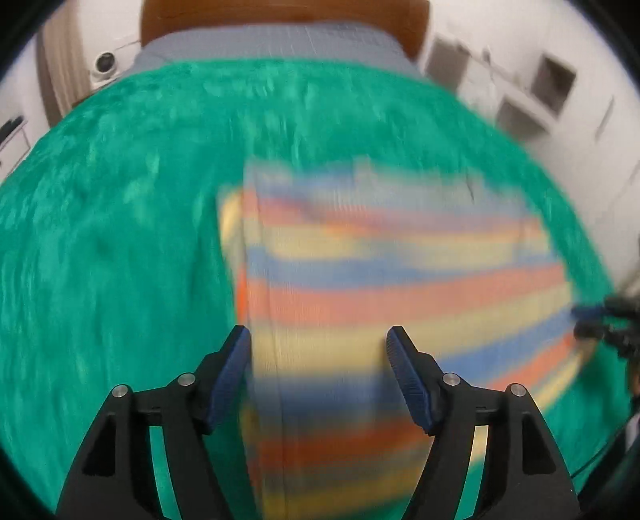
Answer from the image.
nearer to lens (the spot at pixel <137, 291> / the spot at pixel <164, 217>) - the spot at pixel <137, 291>
depth order the spot at pixel <143, 94> vs the green fleece cover at <120, 240> - farther - the spot at pixel <143, 94>
the spot at pixel <482, 310> camera range - 17.8 cm
straight-line distance the spot at pixel <253, 403> to the green fleece cover at <120, 240> - 17.8 cm
more distant: the spot at pixel <314, 304> or the spot at pixel <329, 188> - the spot at pixel <329, 188>
